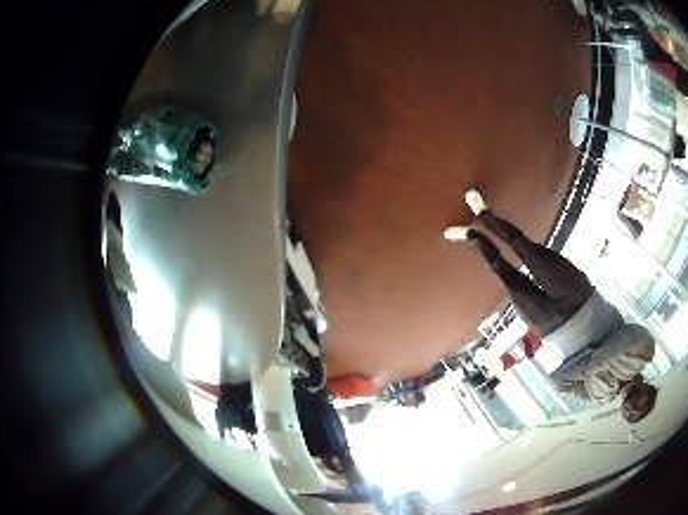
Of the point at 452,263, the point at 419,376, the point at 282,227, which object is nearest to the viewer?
the point at 282,227

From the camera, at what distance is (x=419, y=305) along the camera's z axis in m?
1.653

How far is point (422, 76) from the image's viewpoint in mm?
467

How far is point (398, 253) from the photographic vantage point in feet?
3.782

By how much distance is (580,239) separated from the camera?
843 mm

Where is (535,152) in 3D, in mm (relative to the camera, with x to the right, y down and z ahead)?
(1349, -767, 616)

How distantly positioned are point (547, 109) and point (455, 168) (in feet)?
3.276

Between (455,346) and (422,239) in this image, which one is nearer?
(422,239)

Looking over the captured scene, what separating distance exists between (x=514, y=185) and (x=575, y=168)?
1.313 m

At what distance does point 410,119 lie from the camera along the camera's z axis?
60.9 cm

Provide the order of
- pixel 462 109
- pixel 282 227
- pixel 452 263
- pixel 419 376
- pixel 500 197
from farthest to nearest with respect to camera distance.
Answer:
pixel 419 376
pixel 452 263
pixel 500 197
pixel 462 109
pixel 282 227

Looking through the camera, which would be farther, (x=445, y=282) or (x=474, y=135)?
(x=445, y=282)

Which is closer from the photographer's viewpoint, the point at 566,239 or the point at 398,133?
the point at 398,133

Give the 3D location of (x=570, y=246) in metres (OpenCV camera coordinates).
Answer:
(2.805, 0.042, 1.004)

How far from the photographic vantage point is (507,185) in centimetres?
82.4

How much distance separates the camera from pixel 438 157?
72.5 cm

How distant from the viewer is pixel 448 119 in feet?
1.922

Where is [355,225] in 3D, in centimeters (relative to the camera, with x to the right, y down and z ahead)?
(6.0, -17.2, 98.0)

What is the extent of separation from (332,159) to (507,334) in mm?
4154

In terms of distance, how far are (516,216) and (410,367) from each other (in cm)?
339.5

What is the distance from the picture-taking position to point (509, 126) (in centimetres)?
54.3

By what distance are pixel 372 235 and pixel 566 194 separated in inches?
95.45

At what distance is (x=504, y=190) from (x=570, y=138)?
109.3cm
